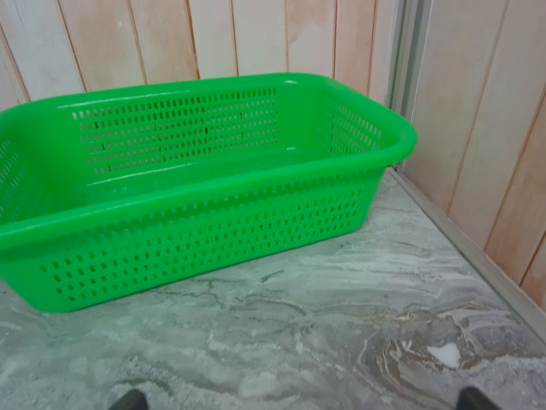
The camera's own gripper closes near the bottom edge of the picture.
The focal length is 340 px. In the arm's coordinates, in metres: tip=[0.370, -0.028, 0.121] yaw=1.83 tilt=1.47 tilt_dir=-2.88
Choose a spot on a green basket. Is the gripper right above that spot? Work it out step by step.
Green basket: at (181, 257)
Going straight down, the gripper lands: below the image
Offset right in the image: about -0.091 m
Offset up in the image: about 0.151 m
Image right, in the arm's axes = (cos(yaw), sin(yaw)) = (cos(1.83), sin(1.83)) = (-0.256, 0.967)
Image up, in the arm's axes = (-sin(yaw), cos(yaw)) = (-0.967, -0.256)
Move = offset right * image right + offset up * image up = -0.091 * (-0.256, 0.967) + 0.151 * (-0.967, -0.256) = (-0.123, -0.127) m
Goal = tip + move = (0.370, -0.028) + (-0.123, -0.127) = (0.247, -0.155) m
Distance to move = sqrt((-0.123)^2 + (-0.127)^2) = 0.177 m
Lined up (within 0.02 m)? 0.177 >= 0.02, so no
